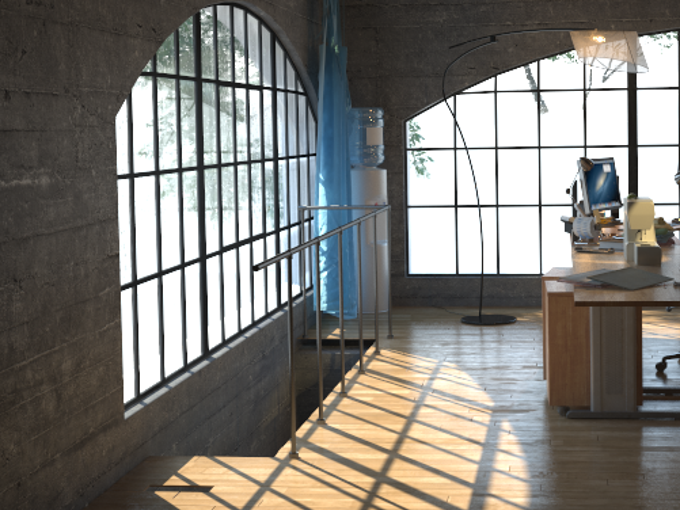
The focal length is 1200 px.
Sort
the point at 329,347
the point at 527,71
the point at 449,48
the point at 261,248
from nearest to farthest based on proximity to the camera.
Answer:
1. the point at 329,347
2. the point at 449,48
3. the point at 261,248
4. the point at 527,71

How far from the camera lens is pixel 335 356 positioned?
24.8ft

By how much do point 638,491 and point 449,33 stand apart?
16.4ft

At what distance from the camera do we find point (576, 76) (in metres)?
23.0

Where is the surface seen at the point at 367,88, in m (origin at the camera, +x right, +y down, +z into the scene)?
(0.20, -1.23, 8.80)

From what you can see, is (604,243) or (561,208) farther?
(561,208)

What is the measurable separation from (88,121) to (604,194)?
11.4 feet

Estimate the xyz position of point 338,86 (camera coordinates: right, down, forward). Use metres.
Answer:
(-0.01, -1.13, 7.98)

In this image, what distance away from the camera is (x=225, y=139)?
997 inches

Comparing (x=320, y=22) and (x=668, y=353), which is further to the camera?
(x=320, y=22)

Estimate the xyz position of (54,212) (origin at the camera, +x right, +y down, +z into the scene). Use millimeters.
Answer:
(-950, -147, 4104)

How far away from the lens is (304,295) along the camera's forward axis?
7.65 m

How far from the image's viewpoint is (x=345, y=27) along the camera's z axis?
8.78 m

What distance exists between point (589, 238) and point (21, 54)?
118 inches

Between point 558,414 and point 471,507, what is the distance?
4.58ft

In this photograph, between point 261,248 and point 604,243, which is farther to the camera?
point 261,248

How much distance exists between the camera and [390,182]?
884 centimetres

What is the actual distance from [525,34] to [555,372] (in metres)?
3.82

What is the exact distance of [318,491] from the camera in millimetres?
4444

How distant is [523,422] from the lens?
5340mm

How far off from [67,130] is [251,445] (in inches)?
113

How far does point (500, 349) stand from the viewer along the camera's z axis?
709 cm

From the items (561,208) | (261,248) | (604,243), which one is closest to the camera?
(604,243)
